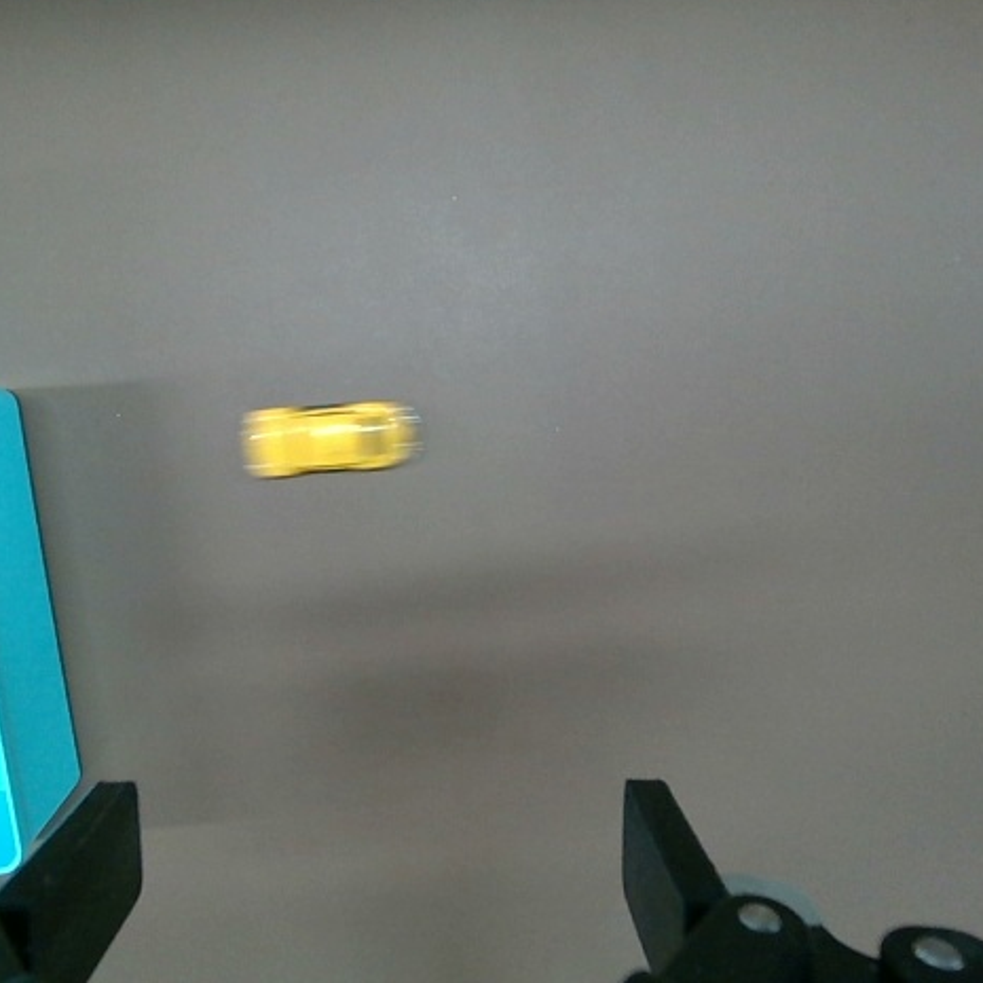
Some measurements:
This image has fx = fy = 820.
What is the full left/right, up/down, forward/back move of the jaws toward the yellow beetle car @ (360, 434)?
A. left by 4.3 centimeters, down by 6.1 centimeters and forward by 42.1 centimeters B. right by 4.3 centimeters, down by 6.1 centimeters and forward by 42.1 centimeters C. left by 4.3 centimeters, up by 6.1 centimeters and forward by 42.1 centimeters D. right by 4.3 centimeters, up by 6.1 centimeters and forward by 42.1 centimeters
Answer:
C.
